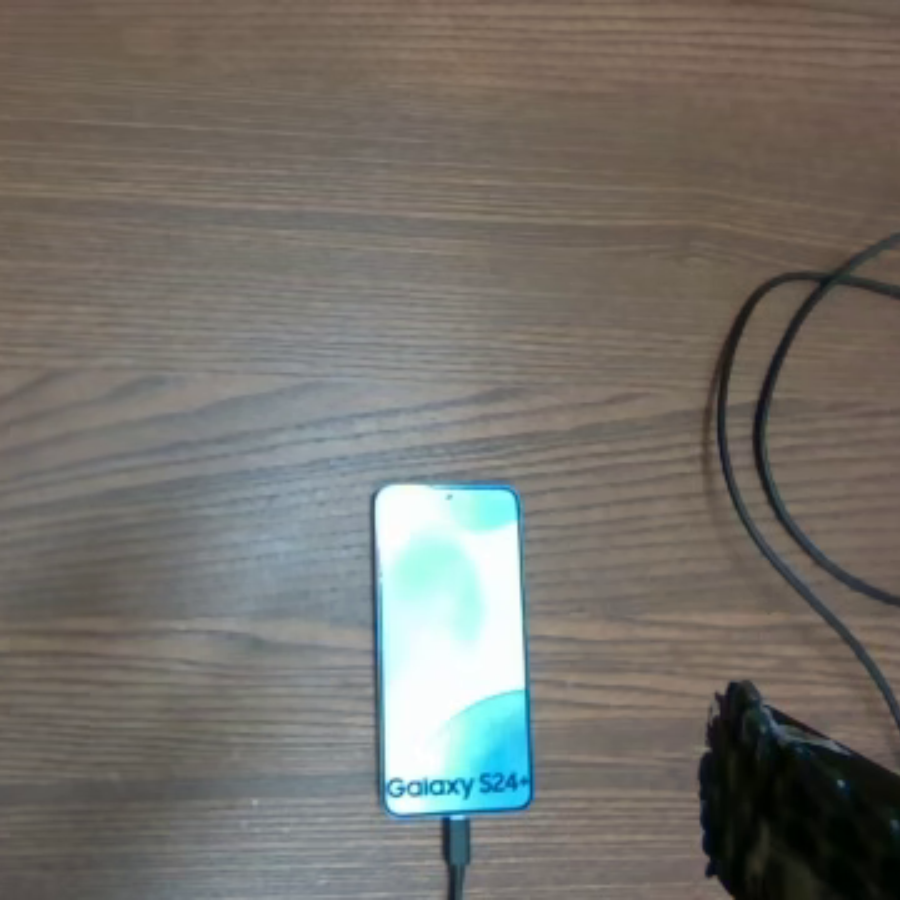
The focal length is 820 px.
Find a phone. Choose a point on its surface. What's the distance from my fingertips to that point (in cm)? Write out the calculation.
Where the fingertips would meet: at (324, 738), depth: about 9.5 cm
Phone: at (448, 526), depth: about 40.8 cm
Ahead = object depth - fingertip depth = 40.8 - 9.5 = 31.3 cm
Right of the fingertips: about 5.9 cm
Down from the fingertips: about 0.4 cm
Total distance = sqrt(ahead^2 + right^2 + down^2) = sqrt(31.3^2 + 5.9^2 + 0.4^2) = 31.9 cm
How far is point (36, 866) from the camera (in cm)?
36.0
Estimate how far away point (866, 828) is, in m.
0.070
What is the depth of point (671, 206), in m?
0.471
